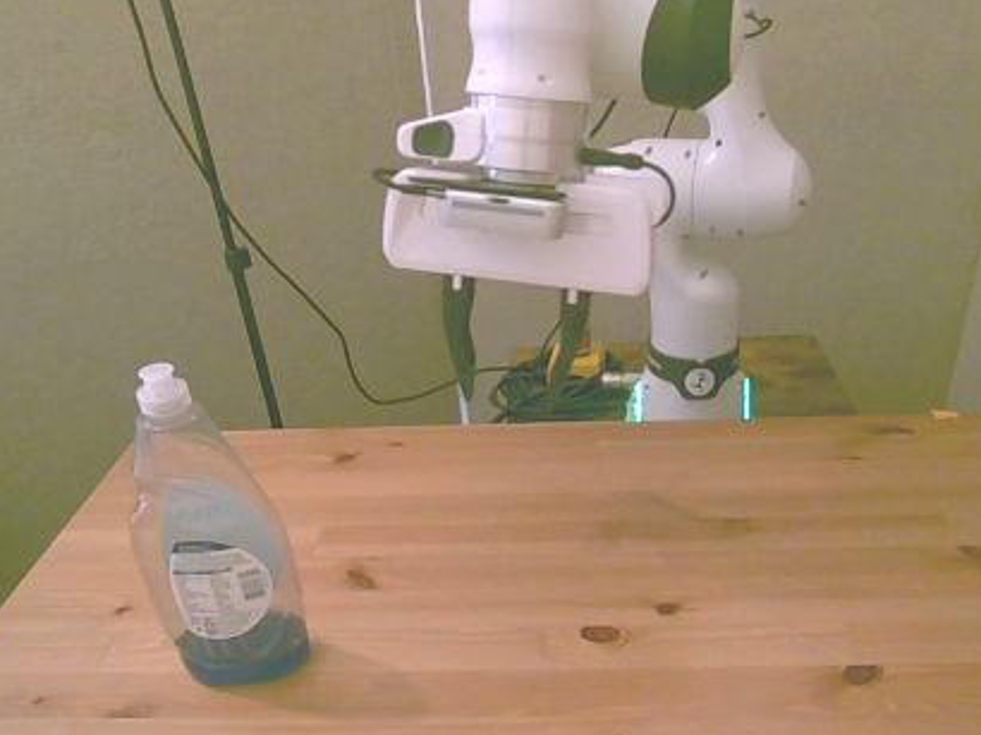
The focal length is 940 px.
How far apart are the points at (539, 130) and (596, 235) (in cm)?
8.2
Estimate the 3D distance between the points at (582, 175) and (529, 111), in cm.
7.1
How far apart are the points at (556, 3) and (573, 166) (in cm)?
9.9
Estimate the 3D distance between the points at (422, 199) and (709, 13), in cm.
23.3
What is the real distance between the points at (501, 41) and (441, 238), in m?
0.139
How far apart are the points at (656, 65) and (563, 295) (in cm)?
17.0
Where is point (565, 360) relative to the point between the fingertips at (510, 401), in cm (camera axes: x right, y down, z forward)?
4.3, -2.7, -3.3
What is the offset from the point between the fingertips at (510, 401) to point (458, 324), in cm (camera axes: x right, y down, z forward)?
-3.8, -5.5, -2.8
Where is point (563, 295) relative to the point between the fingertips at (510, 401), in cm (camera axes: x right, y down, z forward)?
4.1, -7.2, -5.2
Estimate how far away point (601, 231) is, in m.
0.658
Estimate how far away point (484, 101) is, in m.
0.617
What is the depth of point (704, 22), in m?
0.635
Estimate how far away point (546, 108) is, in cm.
61.0
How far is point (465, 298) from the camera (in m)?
0.700
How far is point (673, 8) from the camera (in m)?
0.635
